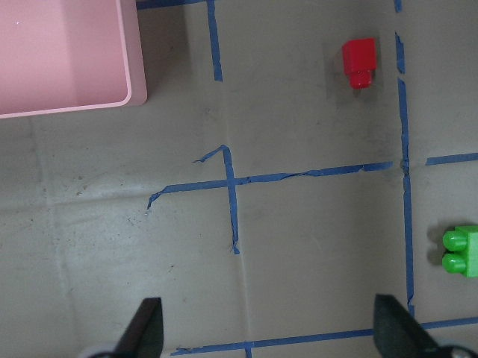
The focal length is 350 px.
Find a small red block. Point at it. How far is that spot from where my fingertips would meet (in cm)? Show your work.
Where the fingertips would meet: at (266, 303), depth: about 16.0 cm
Small red block: at (359, 52), depth: about 41.7 cm
Ahead = object depth - fingertip depth = 41.7 - 16.0 = 25.7 cm
Right of the fingertips: about 13.1 cm
Down from the fingertips: about -21.0 cm
Straight-line distance = sqrt(ahead^2 + right^2 + down^2) = sqrt(25.7^2 + 13.1^2 + (-21.0)^2) = 35.7 cm
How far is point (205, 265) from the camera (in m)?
0.487
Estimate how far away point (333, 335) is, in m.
0.504
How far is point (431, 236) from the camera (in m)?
0.484
